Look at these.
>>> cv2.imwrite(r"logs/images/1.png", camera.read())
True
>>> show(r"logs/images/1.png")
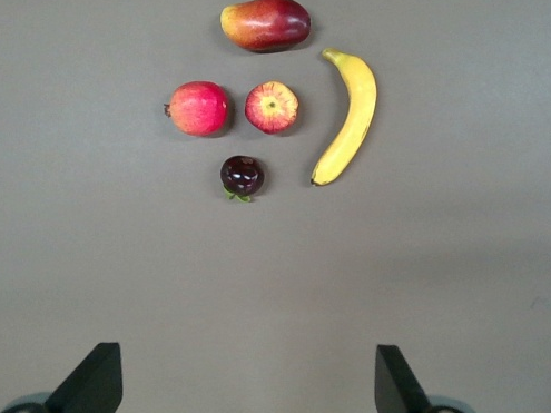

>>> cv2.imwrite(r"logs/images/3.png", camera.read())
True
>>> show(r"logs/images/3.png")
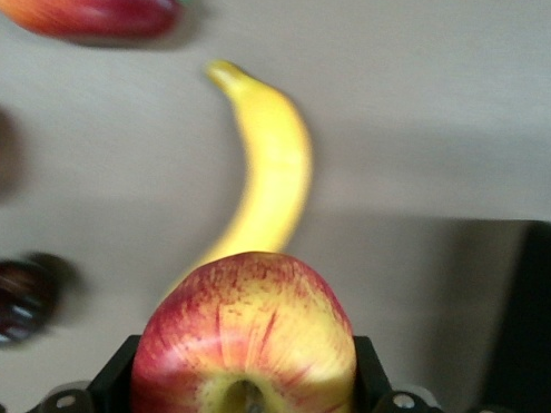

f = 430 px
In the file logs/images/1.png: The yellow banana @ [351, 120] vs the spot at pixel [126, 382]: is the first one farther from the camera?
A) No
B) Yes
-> A
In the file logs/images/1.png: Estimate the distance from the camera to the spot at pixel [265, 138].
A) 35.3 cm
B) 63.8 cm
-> B
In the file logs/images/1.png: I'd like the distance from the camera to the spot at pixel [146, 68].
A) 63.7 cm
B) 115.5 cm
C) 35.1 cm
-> A
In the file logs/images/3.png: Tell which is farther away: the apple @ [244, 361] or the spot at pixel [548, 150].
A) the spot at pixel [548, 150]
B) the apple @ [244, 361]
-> A
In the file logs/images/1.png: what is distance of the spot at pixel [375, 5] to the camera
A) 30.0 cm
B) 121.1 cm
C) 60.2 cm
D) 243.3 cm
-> C
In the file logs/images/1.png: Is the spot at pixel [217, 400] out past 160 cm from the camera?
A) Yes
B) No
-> B
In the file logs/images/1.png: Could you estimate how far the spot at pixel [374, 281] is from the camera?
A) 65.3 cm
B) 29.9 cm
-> A
